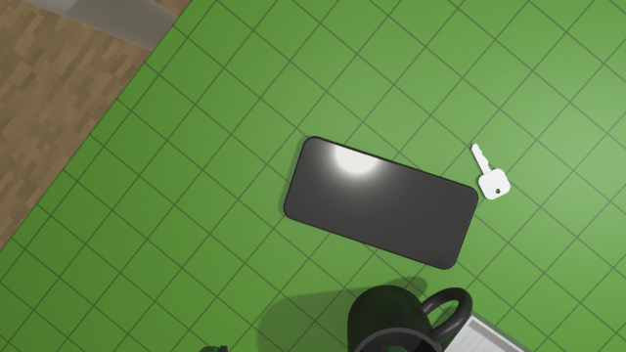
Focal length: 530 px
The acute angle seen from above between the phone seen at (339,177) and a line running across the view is 18°.
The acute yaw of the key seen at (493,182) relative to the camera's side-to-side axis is 63°.
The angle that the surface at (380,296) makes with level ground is 90°.
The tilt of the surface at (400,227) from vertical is 90°.
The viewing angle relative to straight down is 6°.
